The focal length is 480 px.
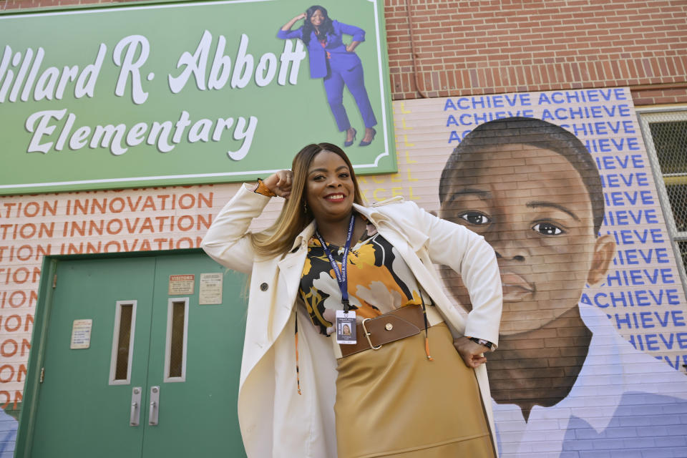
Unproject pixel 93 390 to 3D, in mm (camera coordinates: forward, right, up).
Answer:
(4234, -2206, -1423)

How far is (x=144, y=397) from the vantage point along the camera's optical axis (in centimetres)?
418

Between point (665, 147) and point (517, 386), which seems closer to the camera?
point (517, 386)

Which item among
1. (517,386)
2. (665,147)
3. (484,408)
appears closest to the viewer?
(484,408)

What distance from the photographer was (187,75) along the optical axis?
503 cm

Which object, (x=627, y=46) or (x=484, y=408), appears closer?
(x=484, y=408)

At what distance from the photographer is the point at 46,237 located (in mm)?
4594

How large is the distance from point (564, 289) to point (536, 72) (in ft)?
7.59

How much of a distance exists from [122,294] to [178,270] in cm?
56

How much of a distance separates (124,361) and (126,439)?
0.65 meters

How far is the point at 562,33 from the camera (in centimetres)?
523

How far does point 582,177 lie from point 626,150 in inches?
22.0

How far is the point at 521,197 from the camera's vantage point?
15.4 ft

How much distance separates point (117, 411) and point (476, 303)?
3523 mm

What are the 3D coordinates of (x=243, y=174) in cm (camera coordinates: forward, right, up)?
(470, -98, 53)

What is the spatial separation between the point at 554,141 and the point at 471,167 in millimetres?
912

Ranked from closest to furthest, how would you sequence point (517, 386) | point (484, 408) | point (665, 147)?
point (484, 408) < point (517, 386) < point (665, 147)

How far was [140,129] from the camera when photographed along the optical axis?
16.0 ft

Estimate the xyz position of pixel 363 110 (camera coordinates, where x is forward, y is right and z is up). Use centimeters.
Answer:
(486, 21, 120)

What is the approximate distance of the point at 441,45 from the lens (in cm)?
521

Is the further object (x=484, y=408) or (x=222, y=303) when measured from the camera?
(x=222, y=303)

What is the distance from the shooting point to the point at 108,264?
4621mm

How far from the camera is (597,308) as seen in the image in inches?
173
